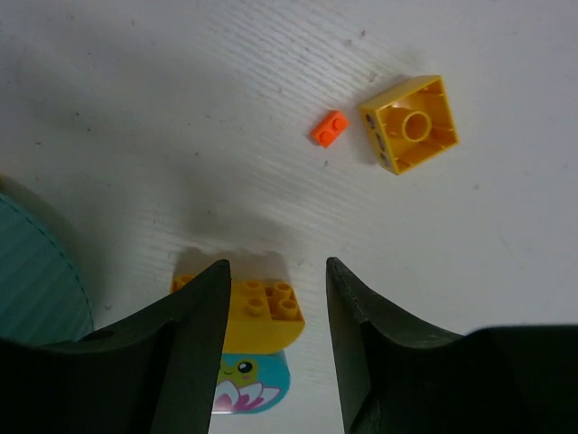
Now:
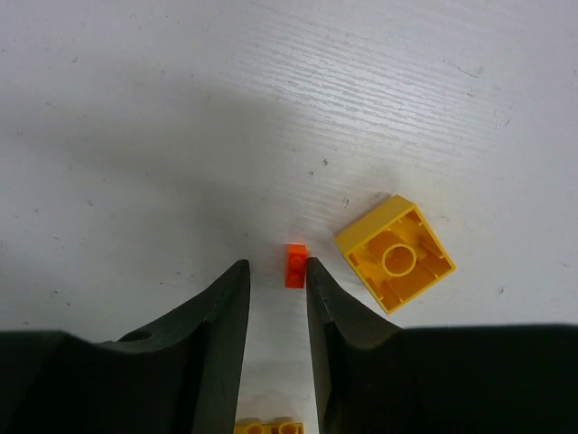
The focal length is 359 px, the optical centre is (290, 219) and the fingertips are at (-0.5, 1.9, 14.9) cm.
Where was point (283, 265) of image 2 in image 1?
[315, 125]
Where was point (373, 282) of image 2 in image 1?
[391, 144]
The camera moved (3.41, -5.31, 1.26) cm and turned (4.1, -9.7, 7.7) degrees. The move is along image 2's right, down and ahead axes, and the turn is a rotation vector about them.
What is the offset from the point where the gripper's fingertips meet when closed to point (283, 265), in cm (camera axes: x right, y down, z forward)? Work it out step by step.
Same point in image 1: (315, 125)
Lens distortion: small
With the camera's turn undone = (315, 125) rotated by (-4.1, 9.7, -7.7) degrees = (365, 144)
Shift in y = 144 - 265 = -121 px
Pixels from centre = 144 - 219 = -75 px
Depth = (focal length × move down - pixels from centre × move ahead) / shift = (359 × (-5.31) - (-75) × 1.26) / (-121) = (-1906.29 - (-94.5)) / (-121) = -1811.79 / (-121) = 15.0 cm
Right of the camera = (x - centre x) × depth / focal length = (283 - 290) × 15.0 / 359 = -0.3 cm
Down from the camera = (y - centre y) × depth / focal length = (265 - 219) × 15.0 / 359 = 1.9 cm
From the fingertips = (right, down, depth) - fingertips = (-0.3, 1.9, 15.0) - (-0.5, 1.9, 14.9) = (0.2, 0.0, 0.1) cm
Would the fingertips close on that exact spot? yes
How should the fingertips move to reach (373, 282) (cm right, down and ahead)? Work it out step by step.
Same point in image 1: (391, 144)
Lens distortion: small
With the camera's turn undone = (391, 144) rotated by (-4.1, 9.7, -7.7) degrees = (448, 149)
Shift in y = 149 - 282 = -133 px
Pixels from centre = 149 - 219 = -70 px
Depth = (focal length × move down - pixels from centre × move ahead) / shift = (359 × (-5.31) - (-70) × 1.26) / (-133) = (-1906.29 - (-88.2)) / (-133) = -1818.09 / (-133) = 13.7 cm
Right of the camera = (x - centre x) × depth / focal length = (373 - 290) × 13.7 / 359 = 3.2 cm
Down from the camera = (y - centre y) × depth / focal length = (282 - 219) × 13.7 / 359 = 2.4 cm
From the fingertips = (right, down, depth) - fingertips = (3.2, 2.4, 13.7) - (-0.5, 1.9, 14.9) = (3.7, 0.5, -1.2) cm
Would the fingertips close on that exact spot? maybe
